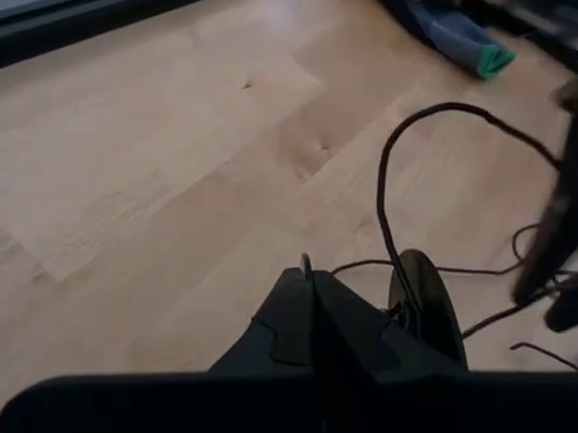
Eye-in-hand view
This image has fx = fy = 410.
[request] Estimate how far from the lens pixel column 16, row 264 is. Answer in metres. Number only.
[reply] 0.177
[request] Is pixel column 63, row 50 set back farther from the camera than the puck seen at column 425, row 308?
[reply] yes
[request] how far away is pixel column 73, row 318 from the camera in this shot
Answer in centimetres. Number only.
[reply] 17.3
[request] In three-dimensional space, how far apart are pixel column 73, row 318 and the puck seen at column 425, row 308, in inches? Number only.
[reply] 5.7
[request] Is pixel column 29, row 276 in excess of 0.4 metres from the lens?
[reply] no
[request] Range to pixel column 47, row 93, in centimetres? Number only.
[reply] 23.1
